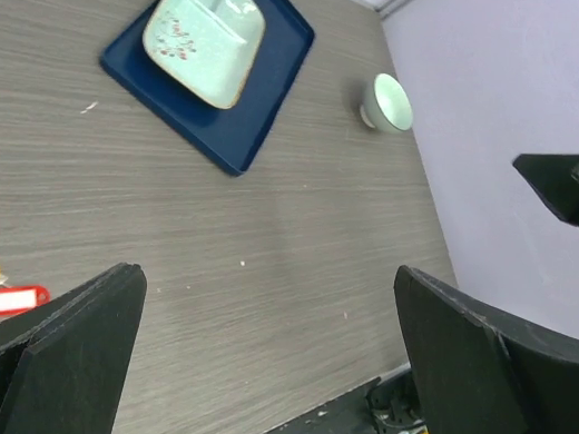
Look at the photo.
> Of the spot at <311, 128> and the spot at <17, 137>, which is a longer way from the camera? Tell me briefly.
It would be the spot at <311, 128>.
> So how far away from us is the spot at <294, 400> in this picture? Tell me briefly.
About 51.3 cm from the camera.
> What distance is the spot at <388, 94> from the camera at? Tell me briefly.
That's 80.2 cm.
